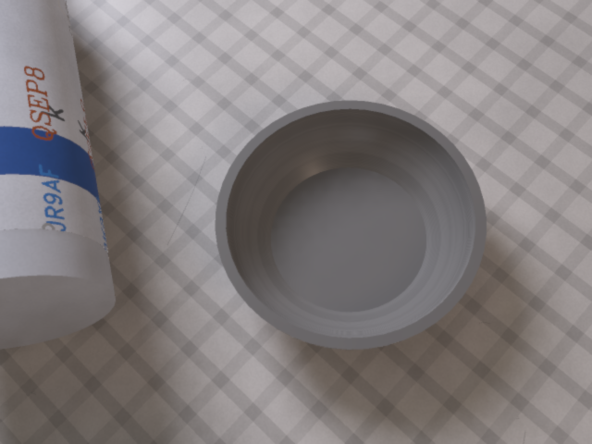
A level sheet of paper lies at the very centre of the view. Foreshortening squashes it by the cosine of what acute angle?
23°
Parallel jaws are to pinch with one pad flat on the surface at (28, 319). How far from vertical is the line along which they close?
90°
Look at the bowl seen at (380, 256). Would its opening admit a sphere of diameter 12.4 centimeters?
no
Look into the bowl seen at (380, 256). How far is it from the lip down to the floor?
2.0 centimeters
